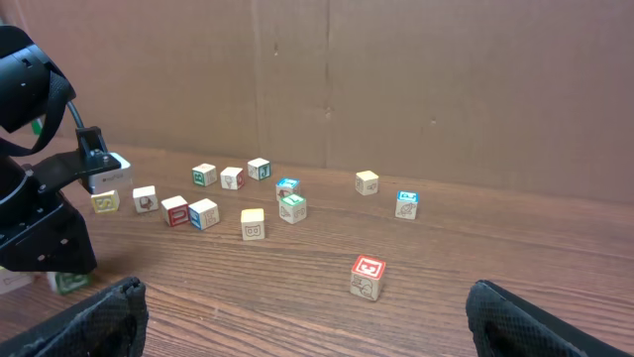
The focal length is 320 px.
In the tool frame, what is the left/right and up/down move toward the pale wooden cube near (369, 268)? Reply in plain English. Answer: You'd move 2.2 inches right and 6.1 inches down.
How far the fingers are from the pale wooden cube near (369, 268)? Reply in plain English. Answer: About 10.0 inches straight-line.
